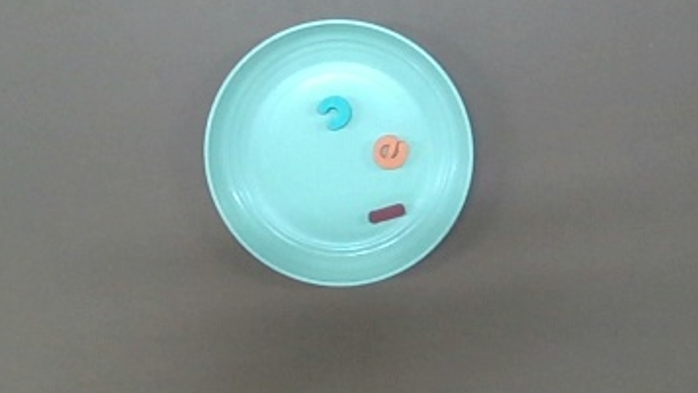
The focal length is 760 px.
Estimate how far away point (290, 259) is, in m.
0.57
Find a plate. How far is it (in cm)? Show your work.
Position in the image: (337, 131)
Edges: (206, 152), (472, 152)
Apparent size = 472 - 206 = 266 px
Real size ≈ 19.5 cm
Depth = focal length · real size / apparent size = 760 · 19.5 / 266 = 55.7 cm
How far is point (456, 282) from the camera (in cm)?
58.9
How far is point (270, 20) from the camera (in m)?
0.57
